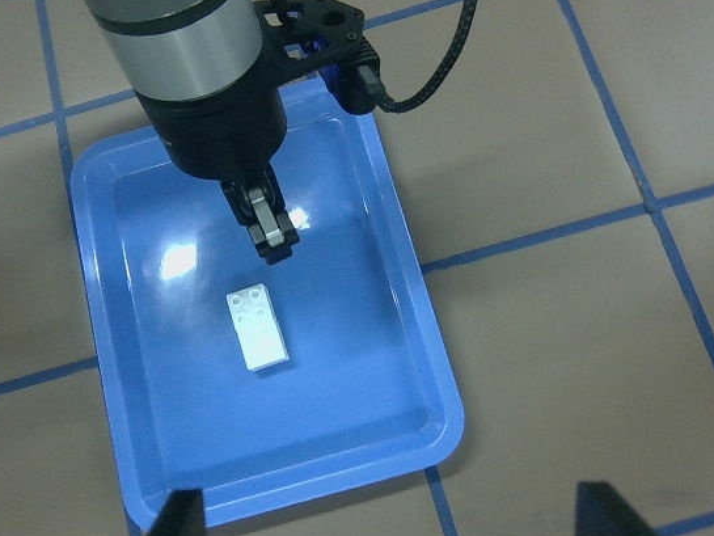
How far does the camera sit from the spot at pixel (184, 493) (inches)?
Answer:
About 5.5 inches.
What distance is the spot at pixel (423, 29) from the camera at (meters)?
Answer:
About 0.563 meters.
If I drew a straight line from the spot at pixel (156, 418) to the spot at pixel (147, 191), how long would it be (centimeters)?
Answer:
~19.8 centimeters
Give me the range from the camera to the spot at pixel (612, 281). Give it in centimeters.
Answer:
I'd estimate 49.7 centimeters.
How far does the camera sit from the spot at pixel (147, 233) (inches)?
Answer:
Depth: 20.9 inches.
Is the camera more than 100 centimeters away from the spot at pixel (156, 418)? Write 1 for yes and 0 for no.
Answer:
0
